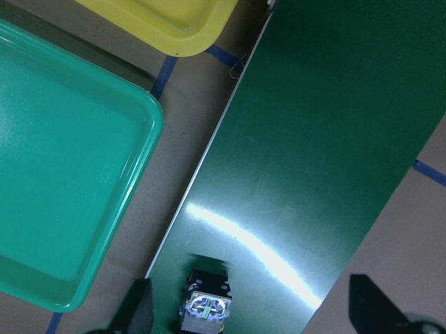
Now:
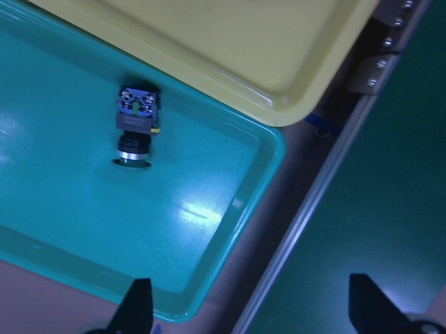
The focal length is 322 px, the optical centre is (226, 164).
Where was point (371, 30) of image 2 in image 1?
out of view
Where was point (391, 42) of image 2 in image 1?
out of view
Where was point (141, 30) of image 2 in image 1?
out of view
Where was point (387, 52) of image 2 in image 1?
out of view
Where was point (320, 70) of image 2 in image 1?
out of view
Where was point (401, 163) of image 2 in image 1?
[303, 93]
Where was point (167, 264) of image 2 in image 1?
[70, 219]
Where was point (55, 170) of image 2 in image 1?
out of view
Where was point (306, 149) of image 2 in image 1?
[219, 92]
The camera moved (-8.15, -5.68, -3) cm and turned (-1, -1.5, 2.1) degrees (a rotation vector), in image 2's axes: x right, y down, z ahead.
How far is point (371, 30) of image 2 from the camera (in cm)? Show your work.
In image 1: out of view, so can't triangulate
Estimated depth: about 29.4 cm
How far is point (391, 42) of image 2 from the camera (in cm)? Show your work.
In image 1: out of view, so can't triangulate
Estimated depth: about 24.2 cm
